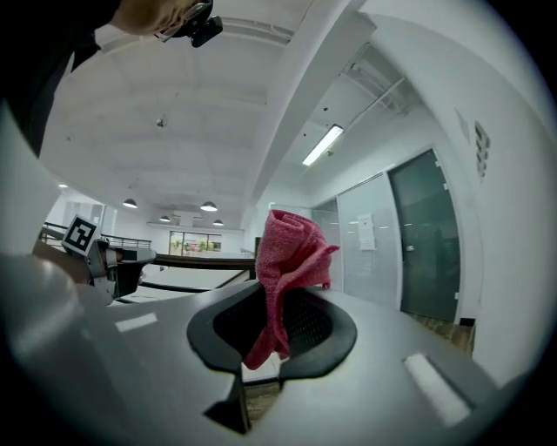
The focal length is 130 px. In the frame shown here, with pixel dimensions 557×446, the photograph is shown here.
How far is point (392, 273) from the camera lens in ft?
4.778

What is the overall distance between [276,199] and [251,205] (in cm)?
75.7

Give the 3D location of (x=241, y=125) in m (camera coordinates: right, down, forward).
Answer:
(-0.719, -1.907, 2.284)

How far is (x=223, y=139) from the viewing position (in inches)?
103.29

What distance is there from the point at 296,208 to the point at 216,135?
2673mm

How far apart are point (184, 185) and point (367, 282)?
20.059ft

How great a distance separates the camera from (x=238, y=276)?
1.889 m

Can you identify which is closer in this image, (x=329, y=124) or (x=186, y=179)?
(x=329, y=124)

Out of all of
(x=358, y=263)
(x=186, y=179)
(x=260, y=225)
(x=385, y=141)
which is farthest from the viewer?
(x=186, y=179)

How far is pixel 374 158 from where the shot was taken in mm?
1763

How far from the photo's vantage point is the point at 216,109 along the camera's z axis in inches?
73.30

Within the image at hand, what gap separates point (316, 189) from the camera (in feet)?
11.081

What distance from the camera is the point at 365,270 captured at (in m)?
1.902

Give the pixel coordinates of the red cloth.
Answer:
[289, 261]

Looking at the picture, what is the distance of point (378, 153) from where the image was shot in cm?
169.1

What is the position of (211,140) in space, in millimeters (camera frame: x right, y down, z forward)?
(-1530, -1817, 2596)

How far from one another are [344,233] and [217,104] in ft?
11.108

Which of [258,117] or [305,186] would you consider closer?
[258,117]
